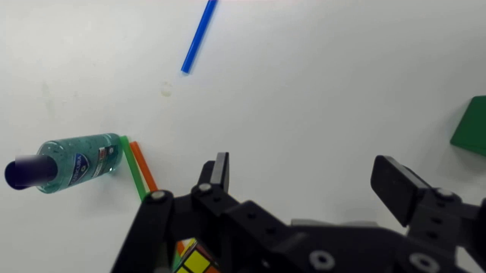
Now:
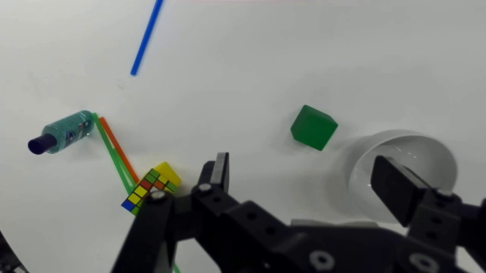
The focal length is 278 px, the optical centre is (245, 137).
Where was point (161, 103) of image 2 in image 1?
[223, 113]
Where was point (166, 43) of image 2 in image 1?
[233, 24]
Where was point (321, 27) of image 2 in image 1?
out of view
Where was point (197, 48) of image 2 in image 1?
[278, 26]
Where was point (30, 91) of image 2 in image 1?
[39, 110]
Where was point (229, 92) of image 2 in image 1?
[328, 89]
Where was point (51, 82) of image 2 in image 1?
[69, 94]
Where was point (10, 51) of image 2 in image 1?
[21, 56]
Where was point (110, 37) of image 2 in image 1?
[154, 23]
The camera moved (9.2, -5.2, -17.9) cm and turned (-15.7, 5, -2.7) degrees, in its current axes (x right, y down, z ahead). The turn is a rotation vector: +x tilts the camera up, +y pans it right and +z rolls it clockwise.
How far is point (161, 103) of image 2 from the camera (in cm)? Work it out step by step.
In image 1: (223, 113)
Lens distortion: small
Without the rotation = (223, 113) rotated by (15.7, -5, 2.7) degrees = (199, 30)
Shift in y = 30 - 103 = -73 px
Pixels from centre = 30 - 137 = -107 px
Depth = (focal length * move down - pixels from centre * move ahead) / shift = (278 * (-5.2) - (-107) * (-17.9)) / (-73) = (-1445.6 - 1915.3) / (-73) = -3360.9 / (-73) = 46.0 cm
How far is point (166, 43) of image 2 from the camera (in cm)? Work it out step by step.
In image 1: (233, 24)
Lens distortion: small
Without the rotation = (233, 24) rotated by (15.7, -5, 2.7) degrees = (213, -81)
Shift in y = -81 - 43 = -124 px
Pixels from centre = -81 - 137 = -218 px
Depth = (focal length * move down - pixels from centre * move ahead) / shift = (278 * (-5.2) - (-218) * (-17.9)) / (-124) = (-1445.6 - 3902.2) / (-124) = -5347.8 / (-124) = 43.1 cm
